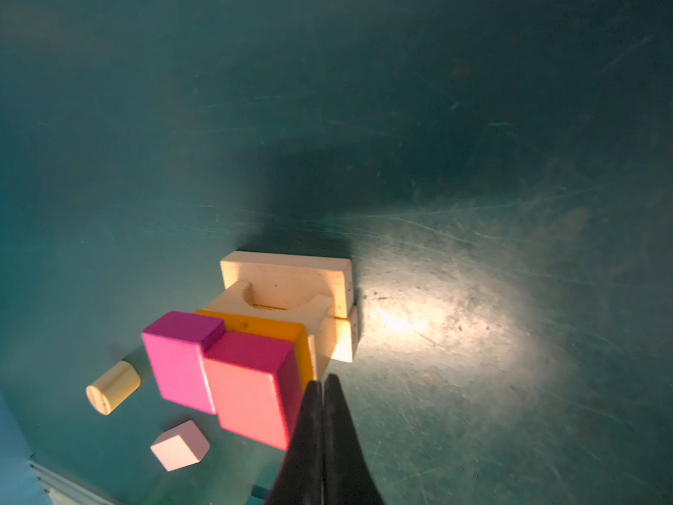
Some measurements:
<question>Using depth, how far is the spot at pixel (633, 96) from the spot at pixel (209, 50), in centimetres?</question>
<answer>17.1 centimetres</answer>
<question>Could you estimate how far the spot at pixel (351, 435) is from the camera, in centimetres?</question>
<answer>7.3 centimetres</answer>
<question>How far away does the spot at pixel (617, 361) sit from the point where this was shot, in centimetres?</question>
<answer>12.8 centimetres</answer>
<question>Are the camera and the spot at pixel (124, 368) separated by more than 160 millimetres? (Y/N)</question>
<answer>Y</answer>
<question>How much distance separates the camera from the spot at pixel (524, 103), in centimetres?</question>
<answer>10.5 centimetres</answer>
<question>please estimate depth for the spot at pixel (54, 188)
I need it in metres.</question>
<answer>0.211 metres</answer>
